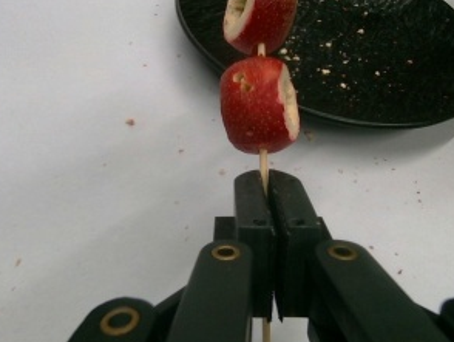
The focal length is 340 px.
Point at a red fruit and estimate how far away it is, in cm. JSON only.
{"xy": [258, 92], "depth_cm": 8.3}
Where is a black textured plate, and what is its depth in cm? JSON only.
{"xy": [380, 51], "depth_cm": 23.0}
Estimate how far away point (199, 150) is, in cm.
17.2
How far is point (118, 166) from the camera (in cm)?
16.0
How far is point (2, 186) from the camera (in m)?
0.147
